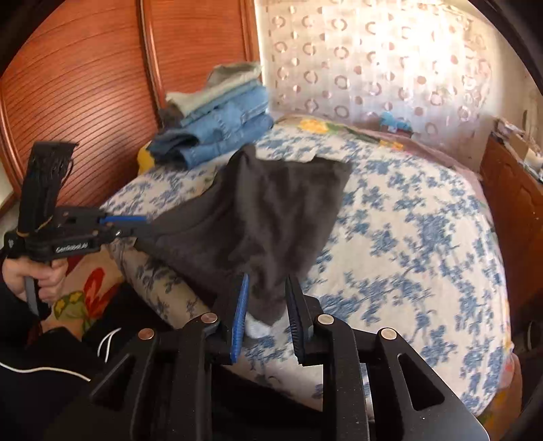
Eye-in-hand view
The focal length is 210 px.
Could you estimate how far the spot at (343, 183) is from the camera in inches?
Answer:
10.9 inches.
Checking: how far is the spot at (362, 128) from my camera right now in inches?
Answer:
69.9 inches.
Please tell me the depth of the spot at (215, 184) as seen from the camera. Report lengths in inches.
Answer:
11.2 inches.
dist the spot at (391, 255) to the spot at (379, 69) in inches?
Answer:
79.7 inches.
